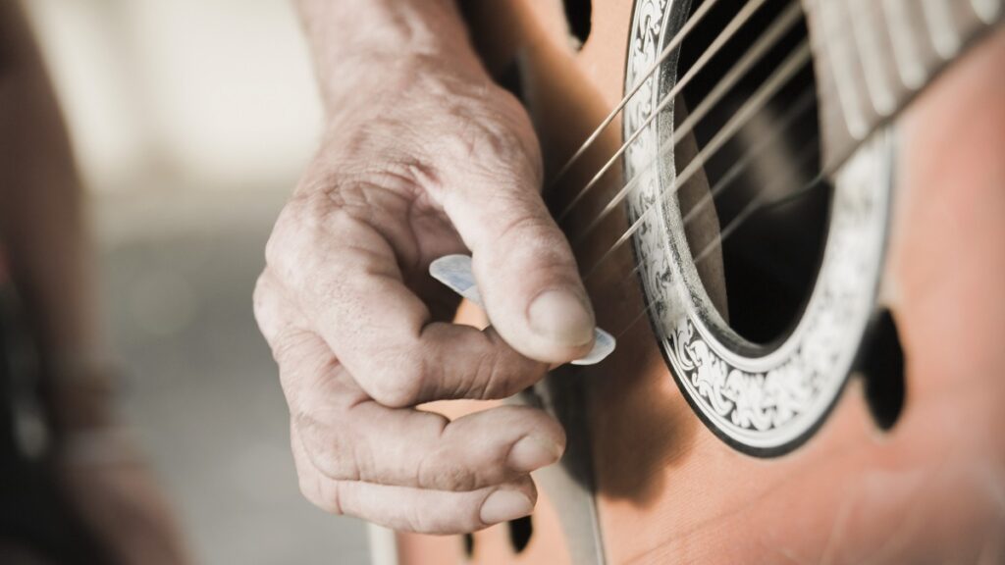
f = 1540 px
the white guitar pick at column 469, row 289 long side (mm) ... 32
the white guitar pick at column 469, row 289 z-depth (mm) ... 245
